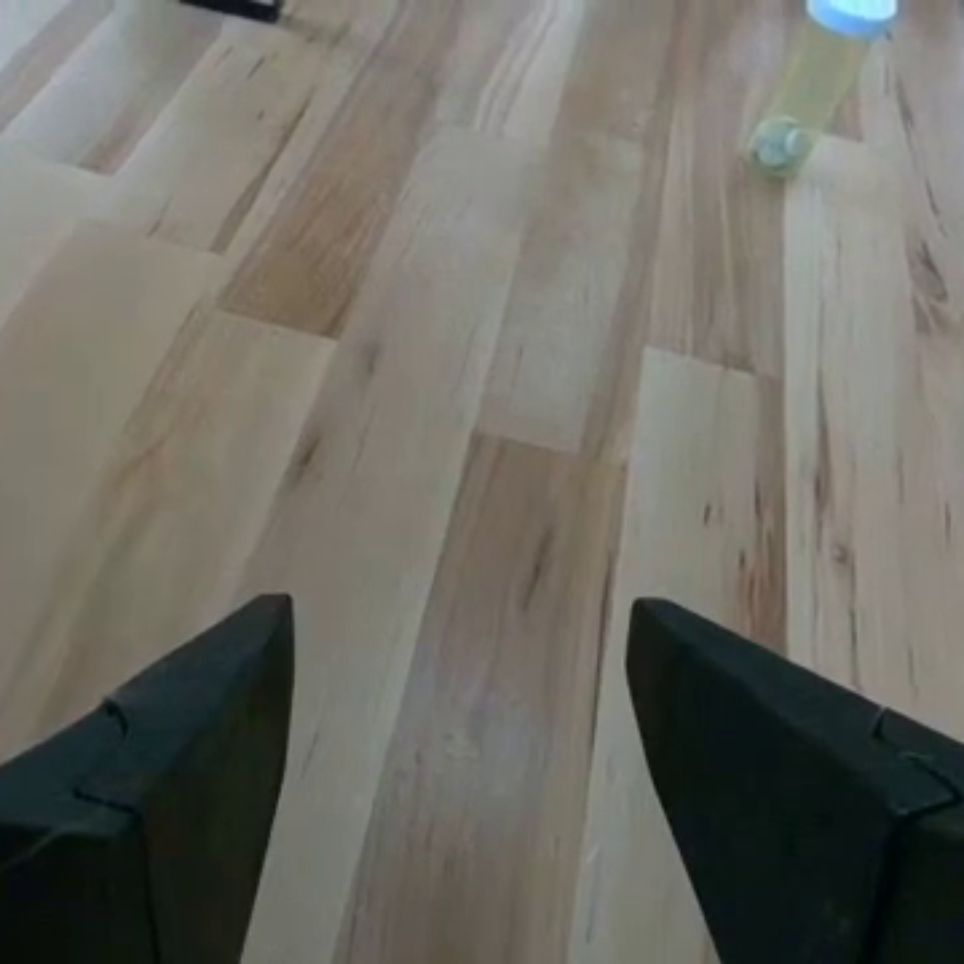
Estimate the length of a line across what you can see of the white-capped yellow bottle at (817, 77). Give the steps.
Real size ≈ 2.3 cm
Edges: (787, 60), (845, 94)
Size in the image = √((845 - 787)² + (94 - 60)²) = 67 px
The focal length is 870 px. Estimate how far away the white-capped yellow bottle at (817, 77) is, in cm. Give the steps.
Depth = focal length × real size / size in the image = 870 × 2.3 / 67 = 29.9 cm
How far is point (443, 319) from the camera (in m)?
0.259
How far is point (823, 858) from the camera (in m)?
0.068
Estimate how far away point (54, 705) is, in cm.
18.5
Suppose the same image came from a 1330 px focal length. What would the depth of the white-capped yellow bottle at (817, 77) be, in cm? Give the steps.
Depth = focal length × real size / size in the image = 1330 × 2.3 / 67 = 45.7 cm
